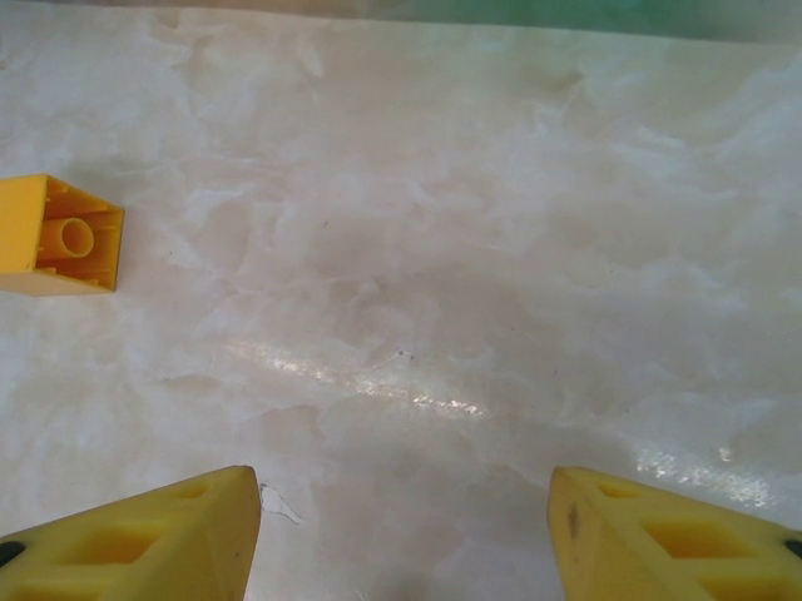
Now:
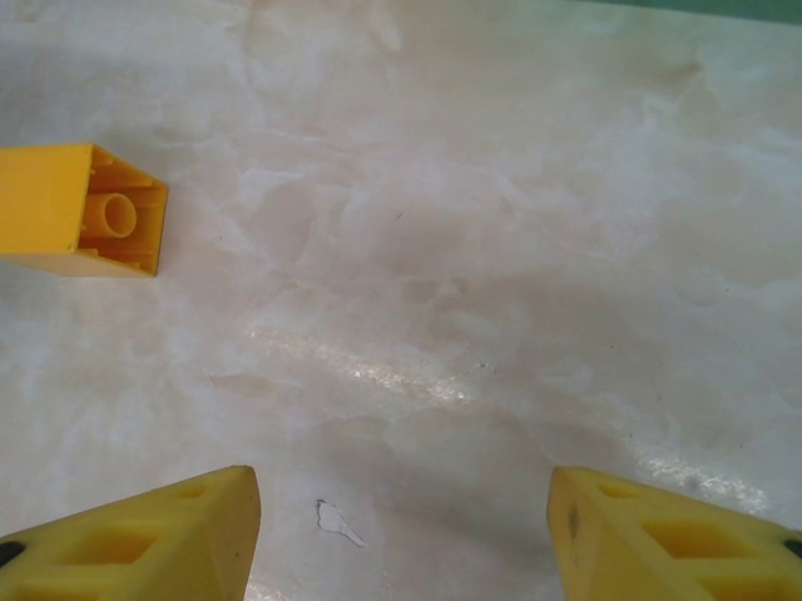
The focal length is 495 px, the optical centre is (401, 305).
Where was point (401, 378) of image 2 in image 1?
[330, 369]
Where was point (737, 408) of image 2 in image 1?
[623, 377]
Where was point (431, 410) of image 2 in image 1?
[357, 396]
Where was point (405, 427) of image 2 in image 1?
[335, 413]
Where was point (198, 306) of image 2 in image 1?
[152, 316]
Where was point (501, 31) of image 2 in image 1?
[410, 55]
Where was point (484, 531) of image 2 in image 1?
[406, 503]
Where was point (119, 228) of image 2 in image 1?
[77, 249]
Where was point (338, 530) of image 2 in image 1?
[279, 510]
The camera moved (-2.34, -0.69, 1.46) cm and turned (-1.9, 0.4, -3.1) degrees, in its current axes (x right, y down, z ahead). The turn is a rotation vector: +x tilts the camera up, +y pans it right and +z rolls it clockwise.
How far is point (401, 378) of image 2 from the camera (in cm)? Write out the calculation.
Same point in image 1: (330, 369)
Lens distortion: small
Corrected for the turn = (330, 369) rotated by (1.9, -0.4, 3.1) degrees = (324, 348)
Shift in x = 324 − 401 = -77 px
Pixels from centre = 324 − 401 = -77 px
Depth = (focal length × move right − pixels from centre × move ahead) ÷ shift = (495 × (-2.34) − (-77) × 1.46) ÷ (-77) = (-1158.3 − (-112.42)) ÷ (-77) = -1045.88 ÷ (-77) = 13.6 cm
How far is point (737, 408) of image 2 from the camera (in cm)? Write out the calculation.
Same point in image 1: (623, 377)
Lens distortion: small
Corrected for the turn = (623, 377) rotated by (1.9, -0.4, 3.1) degrees = (614, 372)
Shift in x = 614 − 737 = -123 px
Pixels from centre = 614 − 401 = 213 px
Depth = (focal length × move right − pixels from centre × move ahead) ÷ shift = (495 × (-2.34) − 213 × 1.46) ÷ (-123) = (-1158.3 − 310.98) ÷ (-123) = -1469.28 ÷ (-123) = 11.9 cm
